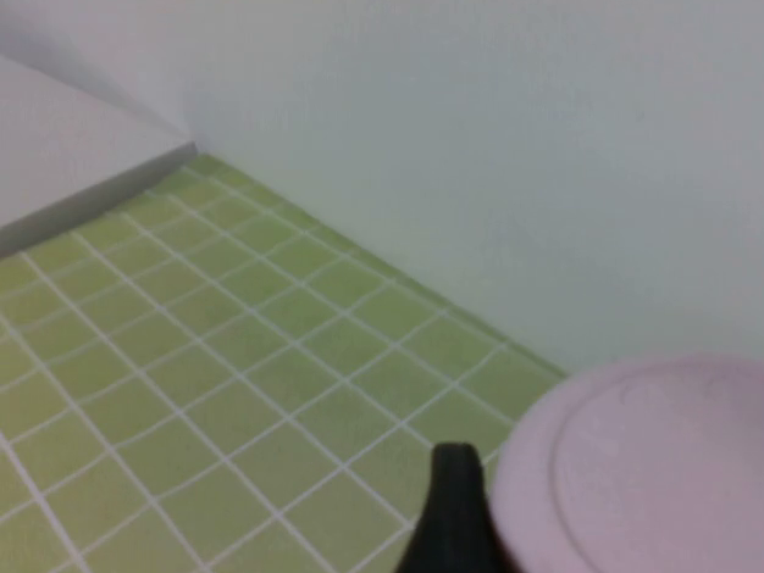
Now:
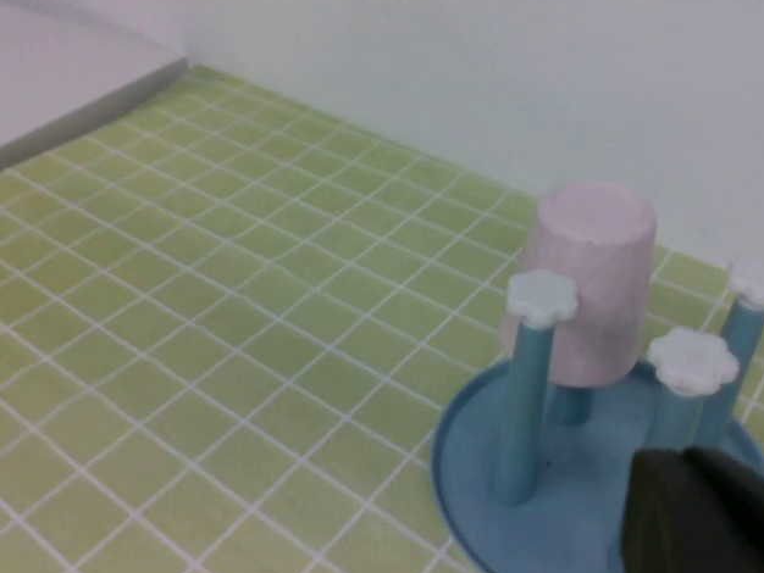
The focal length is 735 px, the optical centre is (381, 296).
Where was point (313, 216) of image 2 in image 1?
[259, 416]
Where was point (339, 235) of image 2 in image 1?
[285, 460]
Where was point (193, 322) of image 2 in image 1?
out of view
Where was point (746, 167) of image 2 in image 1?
out of view
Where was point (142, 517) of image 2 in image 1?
out of view
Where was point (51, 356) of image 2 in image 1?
out of view
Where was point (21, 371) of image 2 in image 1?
out of view
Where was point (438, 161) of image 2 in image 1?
[470, 326]
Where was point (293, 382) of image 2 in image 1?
out of view
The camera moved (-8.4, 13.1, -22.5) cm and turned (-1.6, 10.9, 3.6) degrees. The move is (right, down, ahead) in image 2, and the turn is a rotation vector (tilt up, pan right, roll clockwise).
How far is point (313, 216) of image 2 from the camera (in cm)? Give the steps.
Match in image 1: (259, 416)
Lens distortion: small
With the camera's turn undone = (259, 416) rotated by (1.6, -10.9, -3.6) degrees = (117, 413)
Disparity in y = 413 - 216 = 197 px
Pixels from centre = 413 - 296 = 117 px
Depth = (focal length * move down - pixels from centre * move ahead) / disparity = (735 * 13.1 - 117 * (-22.5)) / 197 = (9628.5 - (-2632.5)) / 197 = 12261 / 197 = 62.2 cm
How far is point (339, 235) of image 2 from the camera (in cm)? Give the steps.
Match in image 1: (285, 460)
Lens distortion: small
With the camera's turn undone = (285, 460) rotated by (1.6, -10.9, -3.6) degrees = (149, 456)
Disparity in y = 456 - 235 = 221 px
Pixels from centre = 456 - 296 = 160 px
Depth = (focal length * move down - pixels from centre * move ahead) / disparity = (735 * 13.1 - 160 * (-22.5)) / 221 = (9628.5 - (-3600)) / 221 = 13228.5 / 221 = 59.9 cm
